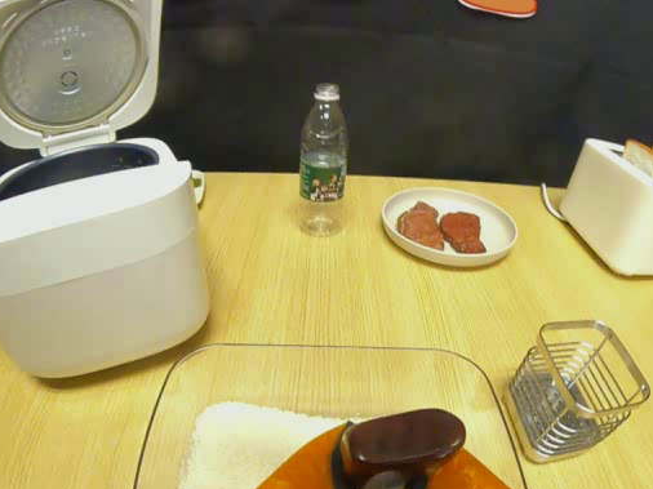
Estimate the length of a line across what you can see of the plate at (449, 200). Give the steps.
Real size ≈ 19.5 cm
Edges: (382, 217), (516, 237)
Size in the image = √((516 - 382)² + (237 - 217)²) = 135 px
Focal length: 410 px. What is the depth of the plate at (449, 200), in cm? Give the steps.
Distance = focal length · real size / size in the image = 410 · 19.5 / 135 = 59.2 cm
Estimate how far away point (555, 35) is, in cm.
64.0
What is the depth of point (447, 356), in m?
0.370
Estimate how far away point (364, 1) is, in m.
0.587
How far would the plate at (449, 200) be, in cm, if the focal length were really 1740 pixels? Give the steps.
Distance = focal length · real size / size in the image = 1740 · 19.5 / 135 = 251.3 cm
